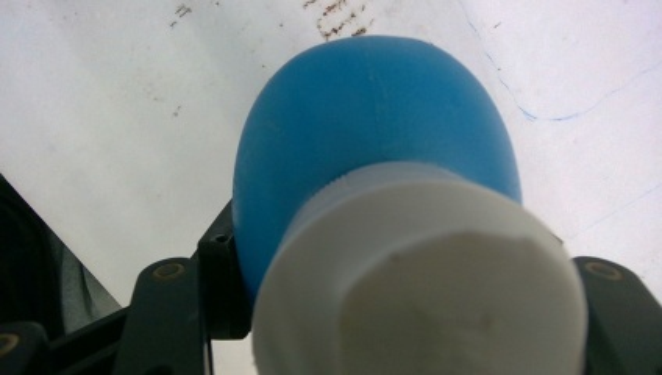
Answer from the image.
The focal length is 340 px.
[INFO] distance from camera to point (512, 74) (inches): 8
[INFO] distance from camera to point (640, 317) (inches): 3
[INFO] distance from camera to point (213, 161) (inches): 9
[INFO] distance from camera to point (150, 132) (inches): 8
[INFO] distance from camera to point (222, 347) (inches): 10
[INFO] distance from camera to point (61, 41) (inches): 8
